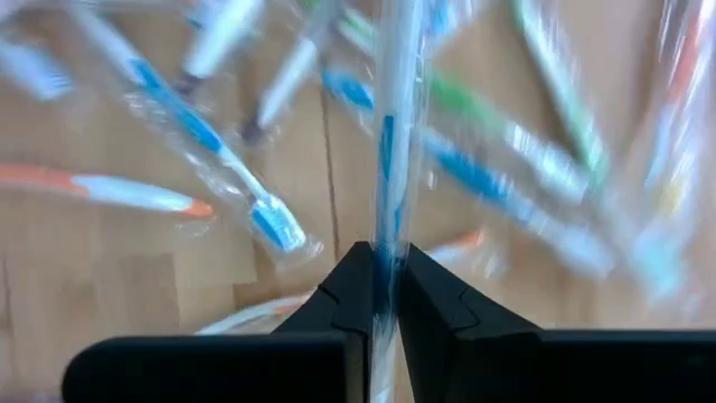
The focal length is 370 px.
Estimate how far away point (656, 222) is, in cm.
20.1
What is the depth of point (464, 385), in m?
0.056
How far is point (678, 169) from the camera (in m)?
0.203
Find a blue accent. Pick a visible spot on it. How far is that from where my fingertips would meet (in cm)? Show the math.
Where the fingertips would meet: pixel (391, 260), depth ≈ 10.9 cm
Blue accent: pixel (160, 91), depth ≈ 18.5 cm
Ahead = object depth − fingertip depth = 18.5 − 10.9 = 7.6 cm
Right of the fingertips ≈ -11.1 cm
Down from the fingertips ≈ -7.3 cm
Total distance = √(ahead² + right² + down²) = √(7.6² + (-11.1)² + (-7.3)²) = 15.3 cm
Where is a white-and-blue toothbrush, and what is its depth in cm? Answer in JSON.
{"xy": [583, 251], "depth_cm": 19.8}
